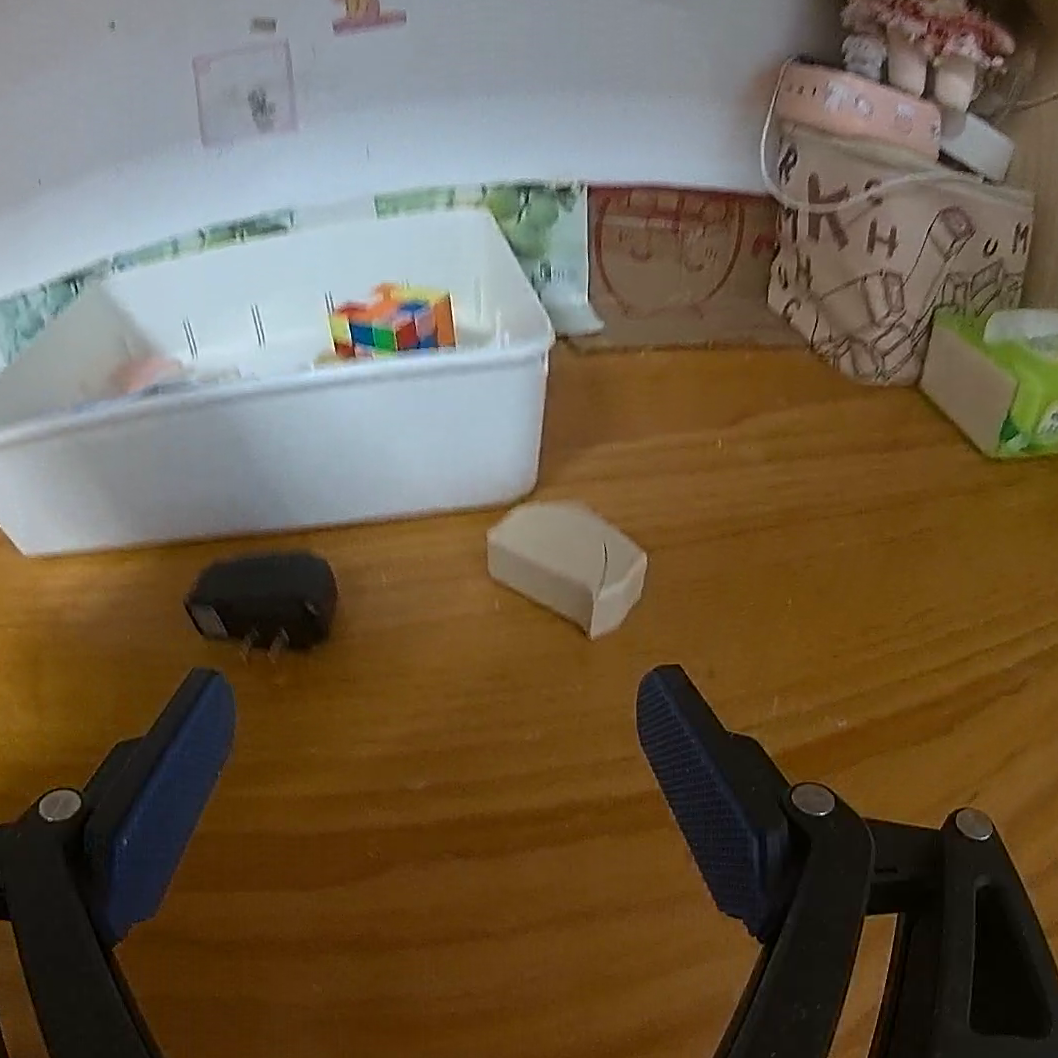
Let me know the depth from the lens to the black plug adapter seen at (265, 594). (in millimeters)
229

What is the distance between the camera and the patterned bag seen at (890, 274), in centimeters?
29.6

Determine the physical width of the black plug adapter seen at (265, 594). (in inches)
1.5

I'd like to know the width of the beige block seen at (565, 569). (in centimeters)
4.4

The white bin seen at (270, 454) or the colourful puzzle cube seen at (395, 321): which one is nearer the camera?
white bin

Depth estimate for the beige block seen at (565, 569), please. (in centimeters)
22.3

